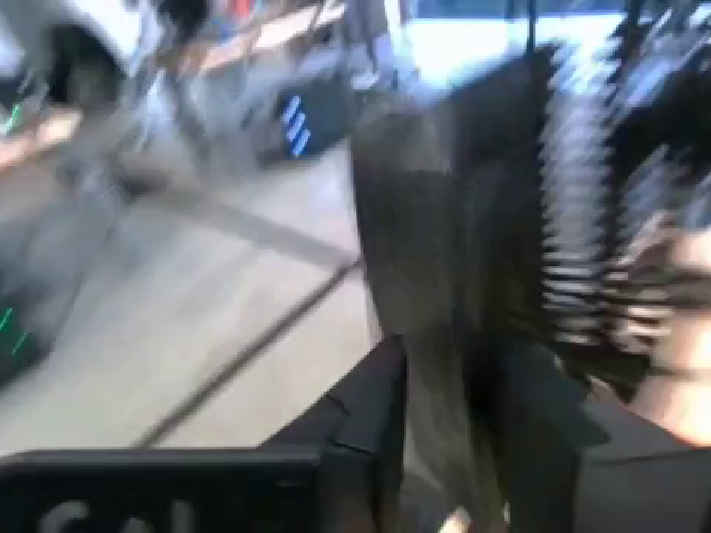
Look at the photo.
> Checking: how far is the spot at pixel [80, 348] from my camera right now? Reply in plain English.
From the viewpoint of this photo, the spot at pixel [80, 348] is 2.37m away.
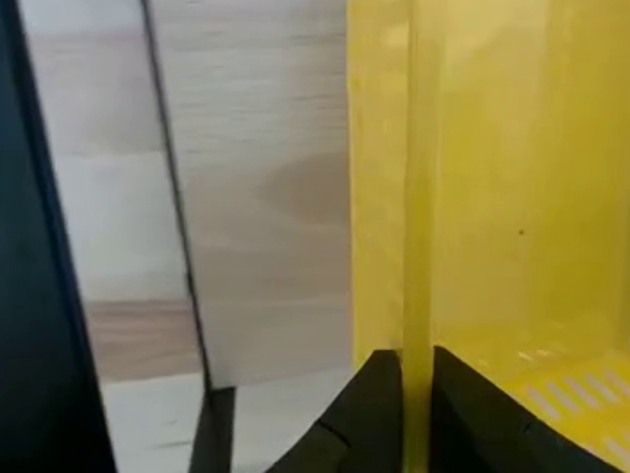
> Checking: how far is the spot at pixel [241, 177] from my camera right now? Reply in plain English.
From the viewpoint of this photo, the spot at pixel [241, 177] is 0.18m away.
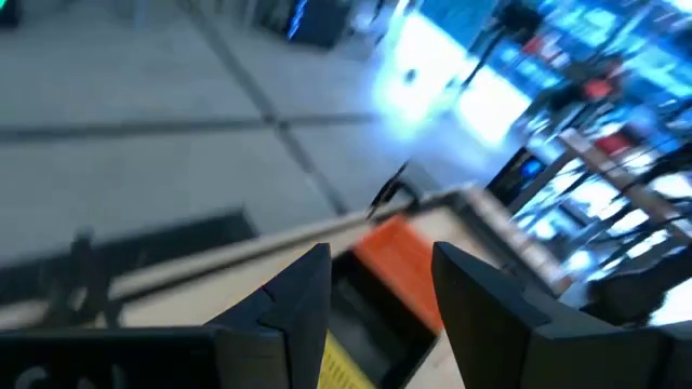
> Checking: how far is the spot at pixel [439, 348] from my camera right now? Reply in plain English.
From the viewpoint of this photo, the spot at pixel [439, 348] is 0.55m away.
